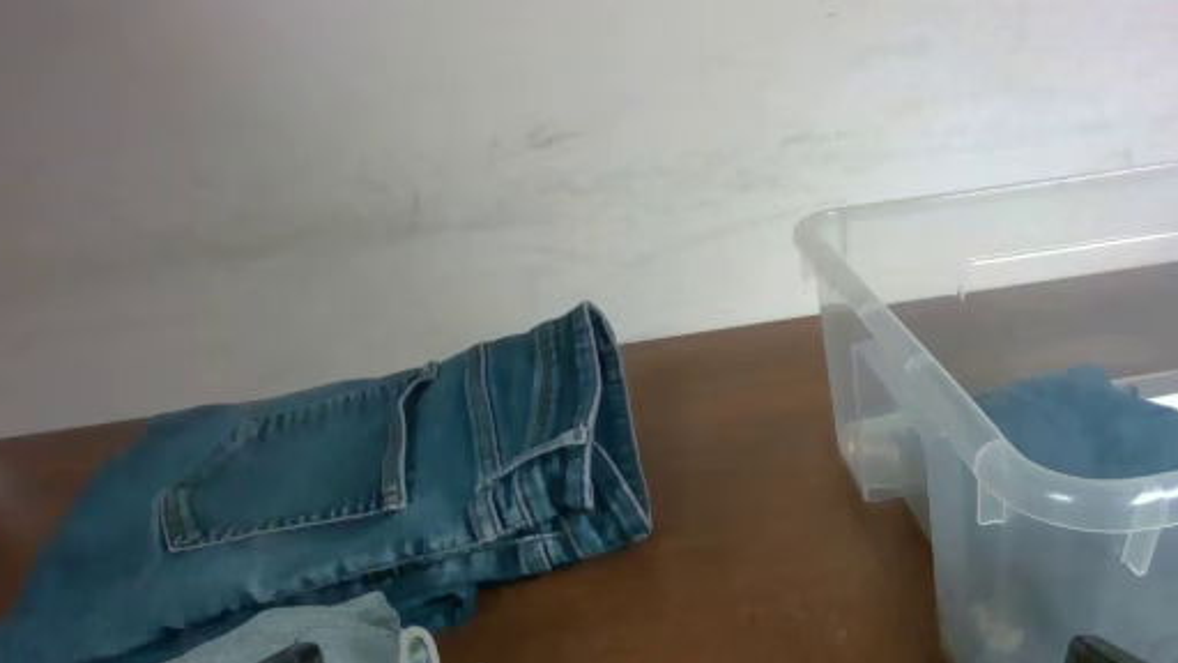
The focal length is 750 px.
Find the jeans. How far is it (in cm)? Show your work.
Position in the image: (431, 482)
Edges: (23, 595), (634, 433)
Span in the image = √((634 − 23)² + (595 − 433)²) = 632 px
Real span ≈ 33.8 cm
Depth = focal length × real span ÷ span in the image = 750 × 33.8 ÷ 632 = 40.1 cm
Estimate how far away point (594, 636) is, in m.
0.35
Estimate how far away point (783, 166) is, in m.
0.60
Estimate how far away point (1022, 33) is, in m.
0.57
